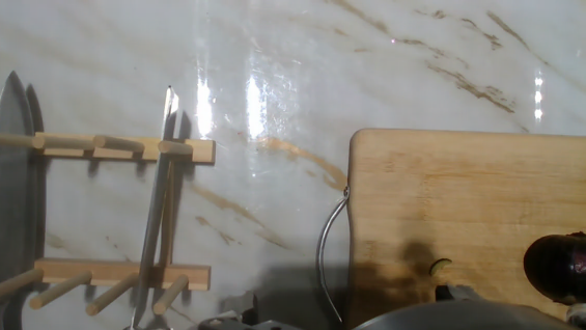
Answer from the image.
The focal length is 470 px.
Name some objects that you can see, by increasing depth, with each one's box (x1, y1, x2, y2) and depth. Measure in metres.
- dark purple eggplant: [524, 231, 586, 305]; 0.386 m
- wooden cutting board: [346, 130, 586, 328]; 0.410 m

